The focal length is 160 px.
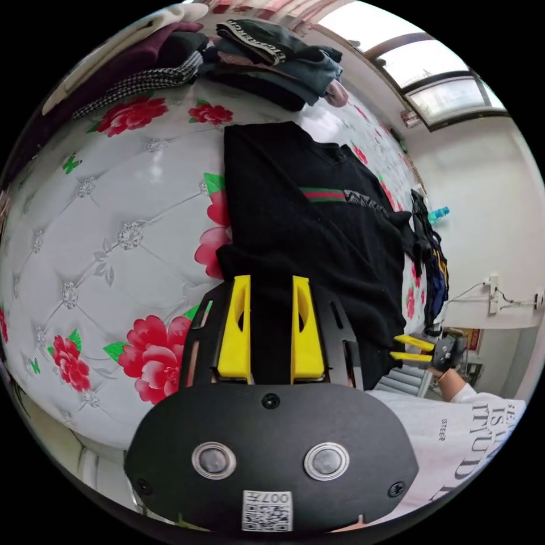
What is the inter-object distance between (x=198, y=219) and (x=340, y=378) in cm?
17.6

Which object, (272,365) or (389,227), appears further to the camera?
(389,227)

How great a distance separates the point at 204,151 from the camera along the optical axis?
0.152 metres

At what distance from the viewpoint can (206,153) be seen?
154mm

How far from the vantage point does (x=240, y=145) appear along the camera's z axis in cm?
15.8

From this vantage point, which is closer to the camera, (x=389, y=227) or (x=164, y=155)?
(x=164, y=155)

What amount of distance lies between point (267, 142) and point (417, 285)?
0.705 meters

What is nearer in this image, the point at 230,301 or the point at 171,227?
the point at 230,301

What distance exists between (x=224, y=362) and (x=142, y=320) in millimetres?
118

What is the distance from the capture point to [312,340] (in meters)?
0.074

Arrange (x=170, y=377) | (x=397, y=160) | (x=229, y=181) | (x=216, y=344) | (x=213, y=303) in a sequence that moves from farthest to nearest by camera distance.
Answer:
1. (x=397, y=160)
2. (x=229, y=181)
3. (x=170, y=377)
4. (x=213, y=303)
5. (x=216, y=344)

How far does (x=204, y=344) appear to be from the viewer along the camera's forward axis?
69mm

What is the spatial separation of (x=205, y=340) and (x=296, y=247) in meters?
0.149

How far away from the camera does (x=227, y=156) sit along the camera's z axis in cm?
15.7

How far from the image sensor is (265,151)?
0.563 feet

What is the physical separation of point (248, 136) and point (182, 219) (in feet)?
0.476

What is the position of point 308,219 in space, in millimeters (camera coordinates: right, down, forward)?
(44, -76, 200)

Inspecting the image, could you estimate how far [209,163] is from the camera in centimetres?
15.6

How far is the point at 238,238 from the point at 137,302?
4.81 inches

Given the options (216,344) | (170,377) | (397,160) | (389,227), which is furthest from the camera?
(397,160)

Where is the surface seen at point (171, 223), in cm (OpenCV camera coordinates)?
(-10.5, -5.4, 13.6)

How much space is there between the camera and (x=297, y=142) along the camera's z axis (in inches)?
8.30

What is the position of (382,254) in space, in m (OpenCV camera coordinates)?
(0.232, -0.051, 0.298)
